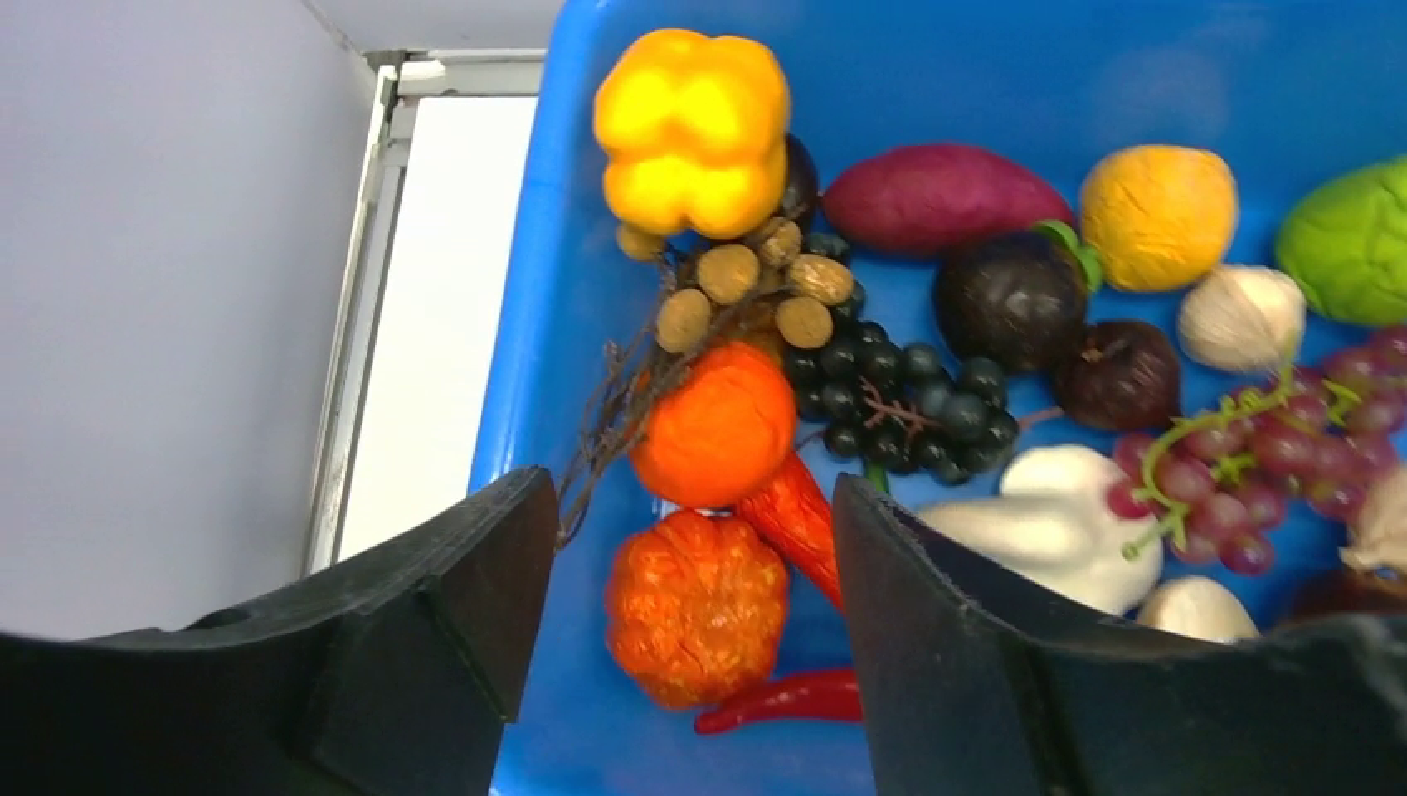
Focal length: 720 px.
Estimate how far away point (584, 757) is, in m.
0.231
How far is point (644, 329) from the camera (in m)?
0.268
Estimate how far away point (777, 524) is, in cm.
30.2
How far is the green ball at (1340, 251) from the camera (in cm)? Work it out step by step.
True size ≈ 5.8 cm
Opposite edges: (1340, 176), (1340, 320)
Apparent size = 320 − 176 = 144 px
Distance = focal length × true size / apparent size = 720 × 5.8 / 144 = 29.0 cm
